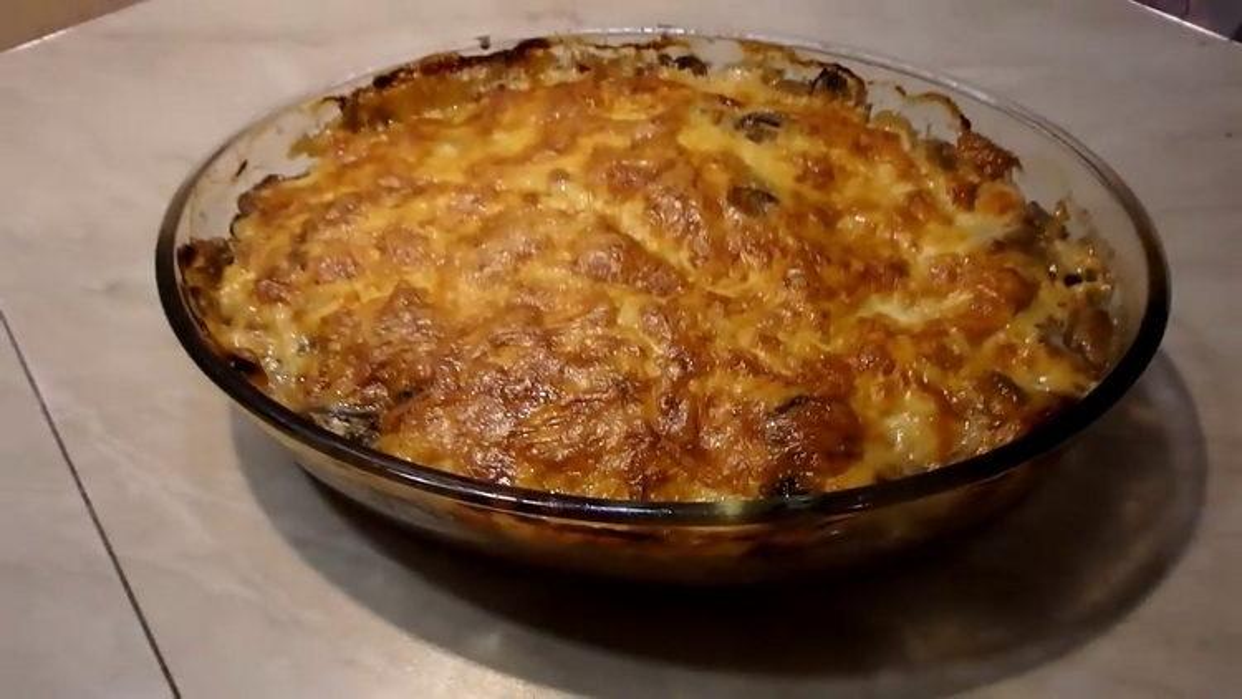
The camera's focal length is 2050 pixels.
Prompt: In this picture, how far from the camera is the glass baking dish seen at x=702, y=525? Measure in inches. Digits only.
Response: 20

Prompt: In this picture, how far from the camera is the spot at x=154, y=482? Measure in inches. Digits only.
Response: 24

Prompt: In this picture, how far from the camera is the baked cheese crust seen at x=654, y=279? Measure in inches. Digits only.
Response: 25

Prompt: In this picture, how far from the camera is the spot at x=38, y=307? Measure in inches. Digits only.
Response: 28

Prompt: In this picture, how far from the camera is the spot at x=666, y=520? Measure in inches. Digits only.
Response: 20

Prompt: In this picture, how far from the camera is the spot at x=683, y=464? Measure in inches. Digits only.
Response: 22

